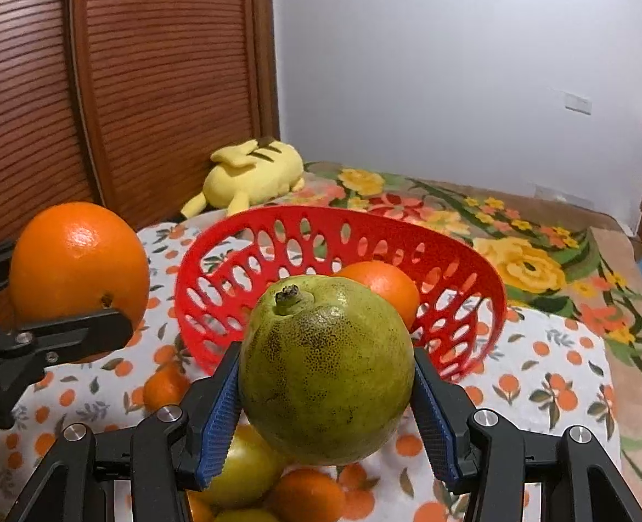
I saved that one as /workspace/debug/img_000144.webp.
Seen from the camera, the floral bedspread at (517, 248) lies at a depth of 94.0cm.
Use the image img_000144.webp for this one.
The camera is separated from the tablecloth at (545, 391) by 24.7cm.
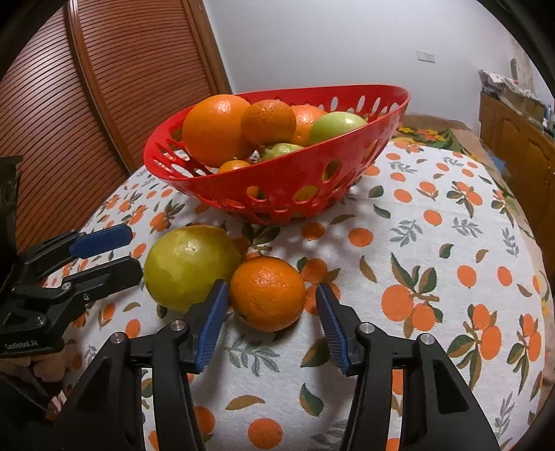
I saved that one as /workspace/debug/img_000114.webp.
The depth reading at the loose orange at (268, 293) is 10.5cm.
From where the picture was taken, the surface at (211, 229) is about 13.8cm away.
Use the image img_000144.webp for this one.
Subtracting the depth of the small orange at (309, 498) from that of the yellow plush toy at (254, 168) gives 88.8cm.
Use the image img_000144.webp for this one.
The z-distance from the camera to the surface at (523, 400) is 24.4cm.
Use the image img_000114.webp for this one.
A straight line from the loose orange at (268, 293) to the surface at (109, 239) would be 13.6cm long.
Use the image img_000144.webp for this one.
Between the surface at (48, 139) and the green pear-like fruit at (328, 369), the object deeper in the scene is the surface at (48, 139).
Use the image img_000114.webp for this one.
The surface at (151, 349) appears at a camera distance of 6.4cm.
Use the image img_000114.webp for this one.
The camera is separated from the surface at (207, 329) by 7.8cm.
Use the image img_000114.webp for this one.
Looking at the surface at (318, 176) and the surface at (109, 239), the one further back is the surface at (109, 239).
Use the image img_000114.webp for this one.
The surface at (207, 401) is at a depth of 9.9cm.
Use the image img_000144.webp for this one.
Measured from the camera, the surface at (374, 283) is 26.9cm away.
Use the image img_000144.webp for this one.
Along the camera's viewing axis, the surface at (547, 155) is 162.1cm out.
